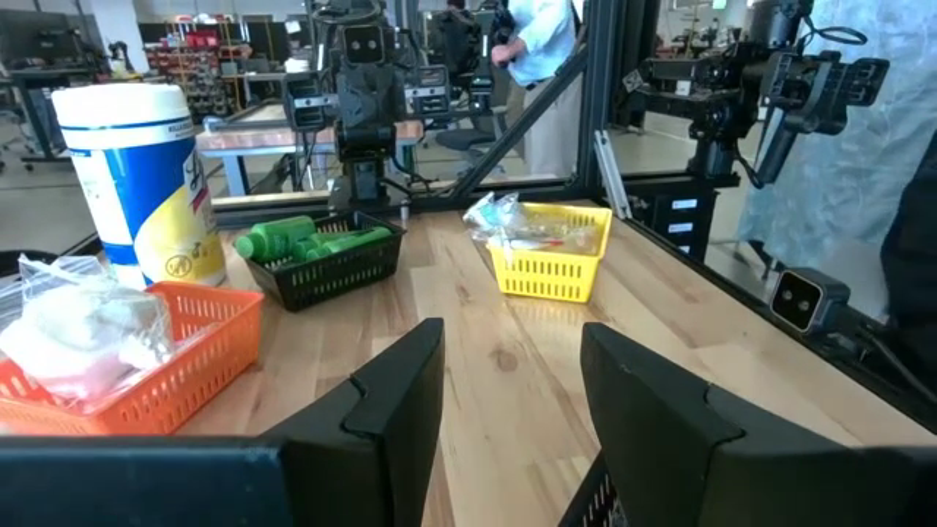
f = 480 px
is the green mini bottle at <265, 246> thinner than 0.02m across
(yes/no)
no
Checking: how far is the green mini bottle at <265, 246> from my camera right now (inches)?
18.5in
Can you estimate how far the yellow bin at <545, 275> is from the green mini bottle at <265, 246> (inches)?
10.9in
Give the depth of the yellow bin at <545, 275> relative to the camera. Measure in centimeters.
46.5cm
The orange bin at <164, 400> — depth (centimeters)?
30.9cm
